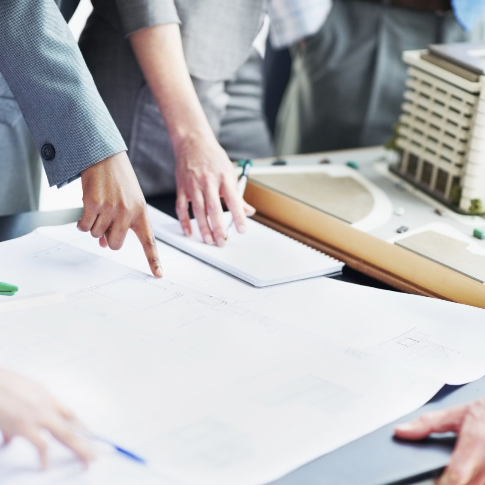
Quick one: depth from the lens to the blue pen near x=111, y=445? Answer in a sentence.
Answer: The estimated depth of the blue pen near x=111, y=445 from the camera is 0.95 metres.
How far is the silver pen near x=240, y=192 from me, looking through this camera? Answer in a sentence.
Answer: The camera sees the silver pen near x=240, y=192 at a depth of 1.45 metres.
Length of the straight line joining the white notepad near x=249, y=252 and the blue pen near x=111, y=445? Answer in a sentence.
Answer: Measured point to point, the white notepad near x=249, y=252 and the blue pen near x=111, y=445 are 0.45 metres apart.
